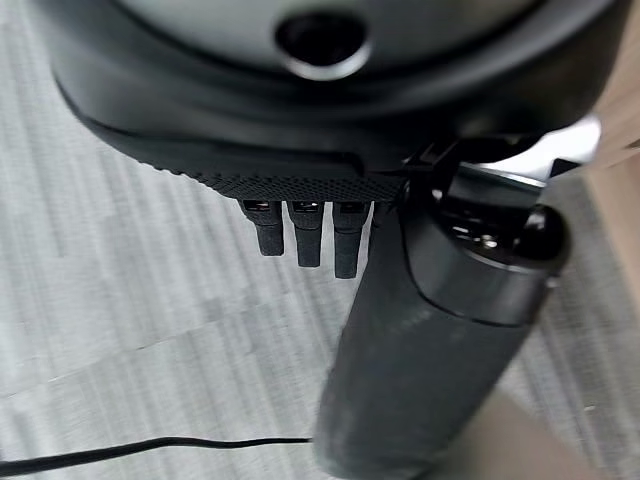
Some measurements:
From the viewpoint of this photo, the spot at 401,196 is 6.5 centimeters away.
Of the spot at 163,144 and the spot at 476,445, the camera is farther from the spot at 476,445.
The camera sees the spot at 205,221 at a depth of 54.6 centimeters.
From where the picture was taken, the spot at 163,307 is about 52.1 centimeters away.
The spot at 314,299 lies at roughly 52.7 centimeters from the camera.
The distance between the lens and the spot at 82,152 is 56.0 centimeters.
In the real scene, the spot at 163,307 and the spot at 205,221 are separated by 16.4 centimeters, point to point.
